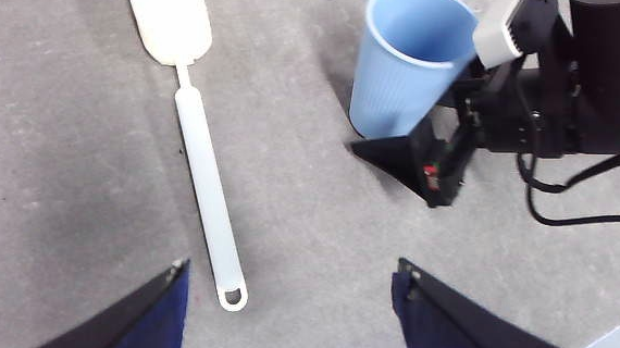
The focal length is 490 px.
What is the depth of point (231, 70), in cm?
42.0
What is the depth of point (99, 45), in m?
0.393
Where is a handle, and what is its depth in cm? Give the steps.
Pixel: (232, 290)
Opposite edges: (186, 85), (236, 310)
Apparent span = √((236 − 186)² + (310 − 85)²) = 230 px
Real span ≈ 16.7 cm
Distance from the camera = focal length × real span / apparent span = 490 × 16.7 / 230 = 35.6 cm
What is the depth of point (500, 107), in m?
0.319
